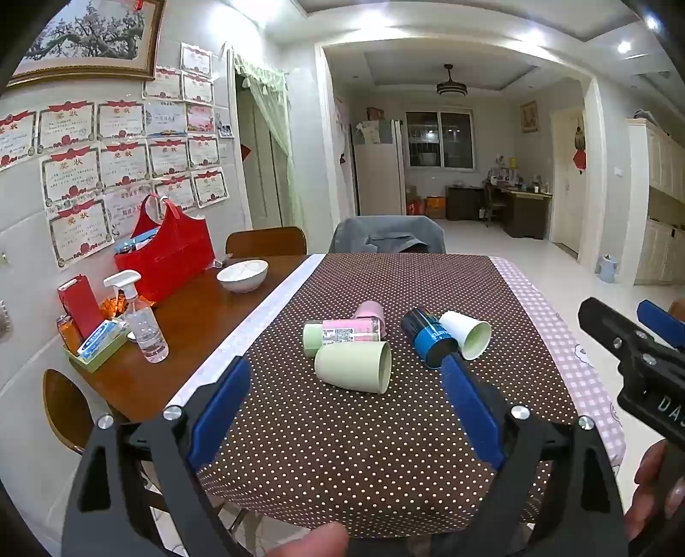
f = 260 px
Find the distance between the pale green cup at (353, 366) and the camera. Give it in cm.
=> approximately 35.2 cm
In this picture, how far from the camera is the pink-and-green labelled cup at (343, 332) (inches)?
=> approximately 17.1 in
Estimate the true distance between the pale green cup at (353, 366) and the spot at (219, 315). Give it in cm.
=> approximately 44.6 cm
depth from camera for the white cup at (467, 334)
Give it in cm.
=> approximately 39.0 cm
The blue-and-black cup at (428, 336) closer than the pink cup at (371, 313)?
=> yes
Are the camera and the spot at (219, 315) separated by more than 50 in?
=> no
